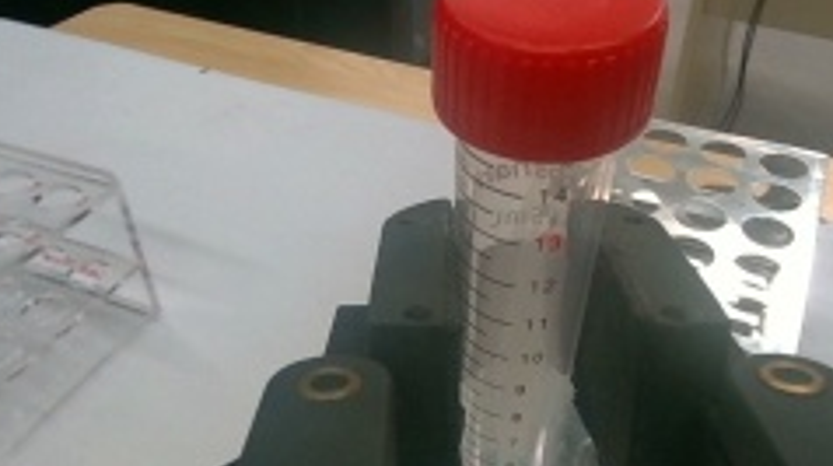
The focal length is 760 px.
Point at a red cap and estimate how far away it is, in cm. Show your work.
Location: (551, 15)
Opposite edges: (436, 47), (660, 62)
Apparent size = sqrt((660 - 436)^2 + (62 - 47)^2) = 225 px
Actual size: about 1.8 cm
Distance from the camera = focal length * actual size / apparent size = 760 * 1.8 / 225 = 6.1 cm
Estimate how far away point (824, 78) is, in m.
2.071
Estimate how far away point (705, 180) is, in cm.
29.1
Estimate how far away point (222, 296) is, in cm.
34.8
